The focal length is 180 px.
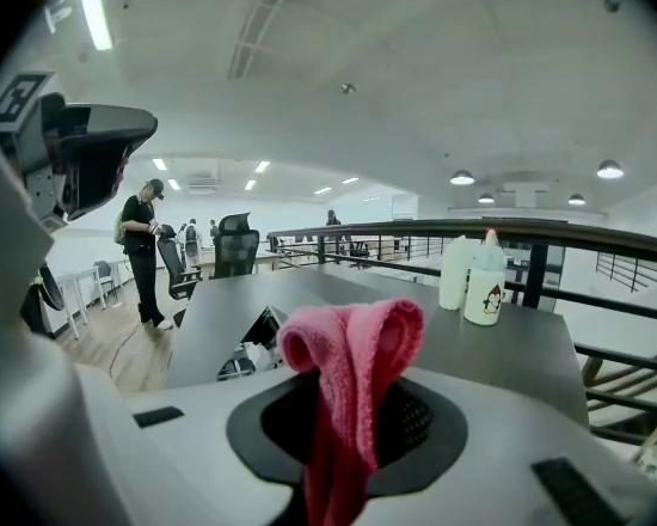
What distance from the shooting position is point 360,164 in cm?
341.0

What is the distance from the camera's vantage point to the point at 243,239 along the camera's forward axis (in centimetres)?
139.0

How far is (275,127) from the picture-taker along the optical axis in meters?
2.43

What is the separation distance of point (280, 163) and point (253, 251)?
2057mm

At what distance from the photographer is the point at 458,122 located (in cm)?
263.8

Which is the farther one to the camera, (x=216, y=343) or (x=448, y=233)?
(x=448, y=233)

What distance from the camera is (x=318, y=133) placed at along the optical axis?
2786 millimetres

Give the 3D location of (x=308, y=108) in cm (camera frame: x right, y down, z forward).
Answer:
(-39.4, -258.5, 251.9)

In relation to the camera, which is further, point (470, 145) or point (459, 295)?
point (470, 145)

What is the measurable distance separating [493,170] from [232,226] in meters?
6.67

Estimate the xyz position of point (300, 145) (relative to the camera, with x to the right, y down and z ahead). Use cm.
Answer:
(-50.4, -196.0, 273.8)

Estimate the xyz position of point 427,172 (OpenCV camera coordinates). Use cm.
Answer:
(278.3, -265.7, 445.2)

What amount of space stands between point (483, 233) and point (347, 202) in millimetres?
6413

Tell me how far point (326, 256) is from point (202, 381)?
1.32m

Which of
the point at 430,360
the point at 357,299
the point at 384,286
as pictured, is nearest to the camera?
the point at 430,360

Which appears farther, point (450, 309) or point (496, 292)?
point (450, 309)

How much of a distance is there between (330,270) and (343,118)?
330.9 centimetres

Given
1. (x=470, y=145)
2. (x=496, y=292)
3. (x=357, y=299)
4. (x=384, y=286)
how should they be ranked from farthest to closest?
(x=470, y=145), (x=384, y=286), (x=357, y=299), (x=496, y=292)

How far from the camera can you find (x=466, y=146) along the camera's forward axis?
3.28 m

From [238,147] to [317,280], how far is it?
2.63 meters

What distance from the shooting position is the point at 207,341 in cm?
33.5

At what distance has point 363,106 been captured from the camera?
2.90m

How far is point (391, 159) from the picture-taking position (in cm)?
370.3
